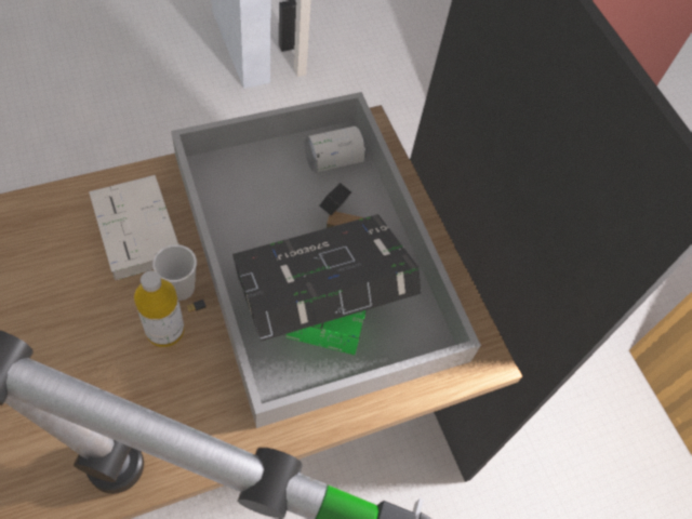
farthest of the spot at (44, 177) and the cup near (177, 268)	the spot at (44, 177)
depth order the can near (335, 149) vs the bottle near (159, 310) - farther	the can
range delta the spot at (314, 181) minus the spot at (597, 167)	0.4 metres
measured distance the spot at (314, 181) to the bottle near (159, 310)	0.5 metres
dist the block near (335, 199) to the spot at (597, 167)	0.5 metres
